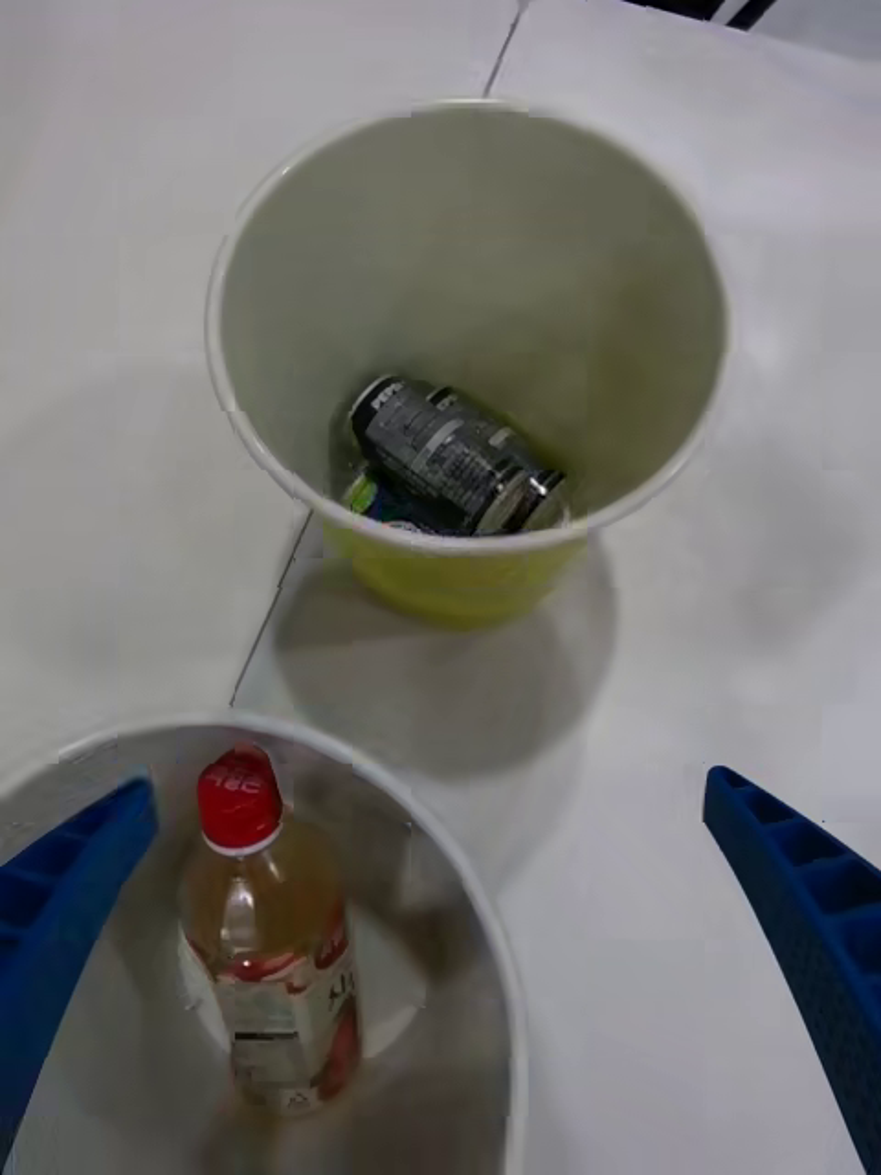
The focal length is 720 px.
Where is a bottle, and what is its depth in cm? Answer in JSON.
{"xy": [267, 907], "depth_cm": 29.0}
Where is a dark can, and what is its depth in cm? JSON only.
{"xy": [468, 467], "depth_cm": 42.0}
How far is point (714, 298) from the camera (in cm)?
28.4
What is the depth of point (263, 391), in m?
0.327
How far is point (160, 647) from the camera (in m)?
0.469
